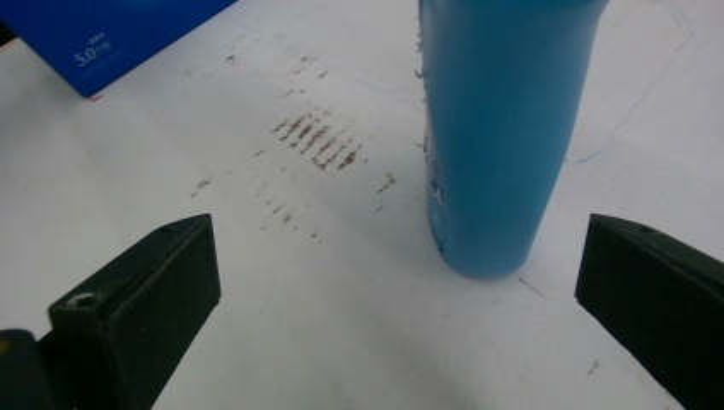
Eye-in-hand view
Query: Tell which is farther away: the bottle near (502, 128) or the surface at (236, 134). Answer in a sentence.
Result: It would be the surface at (236, 134).
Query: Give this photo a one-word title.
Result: Gripper
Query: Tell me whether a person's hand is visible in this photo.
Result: No, none is visible.
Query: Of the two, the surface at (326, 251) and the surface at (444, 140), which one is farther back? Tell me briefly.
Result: Looks like the surface at (326, 251).
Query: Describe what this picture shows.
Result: Two black gripper fingers reach in over a scuffed white surface where a blue, bottle-like object stands, with part of a darker blue box in the upper left corner.
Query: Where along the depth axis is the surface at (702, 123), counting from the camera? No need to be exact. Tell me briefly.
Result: Looks like 8 inches.
